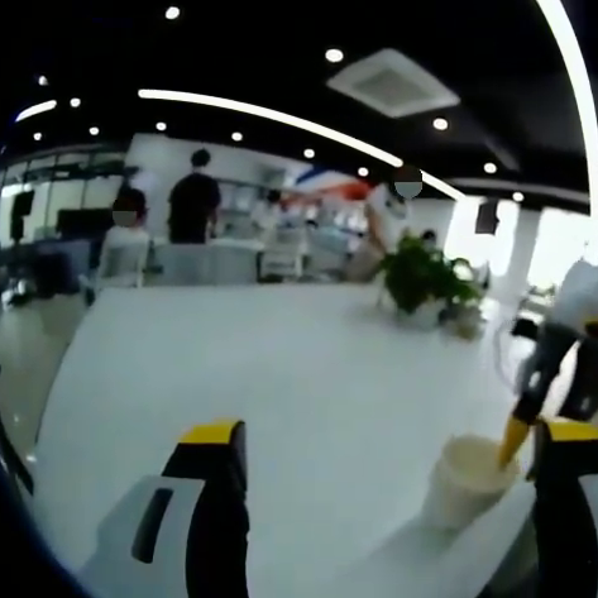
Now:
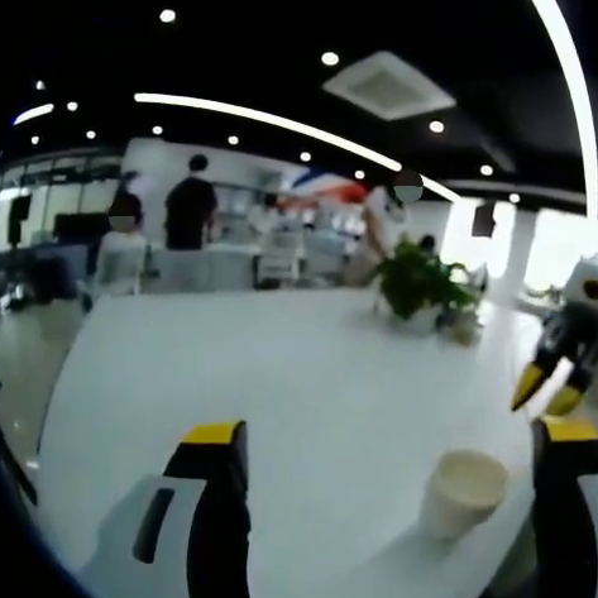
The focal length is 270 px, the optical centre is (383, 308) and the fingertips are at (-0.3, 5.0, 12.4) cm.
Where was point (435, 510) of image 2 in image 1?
[440, 497]
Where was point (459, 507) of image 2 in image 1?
[464, 493]
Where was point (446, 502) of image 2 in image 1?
[451, 489]
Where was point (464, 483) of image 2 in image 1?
[470, 466]
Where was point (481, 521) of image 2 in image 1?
[487, 509]
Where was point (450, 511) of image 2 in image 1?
[455, 500]
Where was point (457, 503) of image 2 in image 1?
[461, 489]
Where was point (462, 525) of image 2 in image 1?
[466, 514]
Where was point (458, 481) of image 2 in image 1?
[463, 464]
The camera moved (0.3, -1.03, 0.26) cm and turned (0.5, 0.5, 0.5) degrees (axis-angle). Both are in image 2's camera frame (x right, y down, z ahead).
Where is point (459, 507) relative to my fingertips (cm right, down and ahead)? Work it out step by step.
Match in image 1: (464, 493)
Lens distortion: too large to triangulate
Estimated depth ~ 16.5 cm
Right of the camera ~ 6.0 cm
Down from the camera ~ 15.8 cm
Offset = (right, down, depth) - fingertips = (6.0, 15.8, 16.5) - (-0.3, 5.0, 12.4) = (6.3, 10.8, 4.1) cm
Between the fingers? no
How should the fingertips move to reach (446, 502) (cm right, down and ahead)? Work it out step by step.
Match in image 1: (451, 489)
Lens distortion: too large to triangulate
Estimated depth ~ 17.3 cm
Right of the camera ~ 5.1 cm
Down from the camera ~ 15.7 cm
Offset = (right, down, depth) - fingertips = (5.1, 15.7, 17.3) - (-0.3, 5.0, 12.4) = (5.4, 10.7, 4.9) cm
Between the fingers? no
